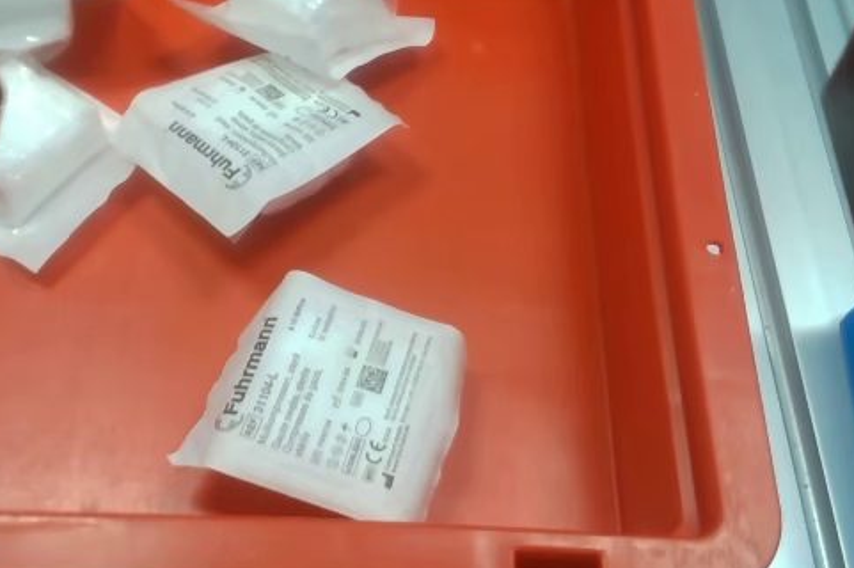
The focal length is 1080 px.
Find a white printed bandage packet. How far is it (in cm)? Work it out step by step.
Position in the image: (332, 409)
Opposite edges: (227, 364), (449, 444)
Span in the image = √((449 - 227)² + (444 - 364)²) = 236 px
Physical span ≈ 7.4 cm
Depth = focal length × physical span / span in the image = 1080 × 7.4 / 236 = 33.9 cm
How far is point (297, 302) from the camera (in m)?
0.346
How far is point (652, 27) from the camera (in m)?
0.354
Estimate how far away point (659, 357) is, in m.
0.314
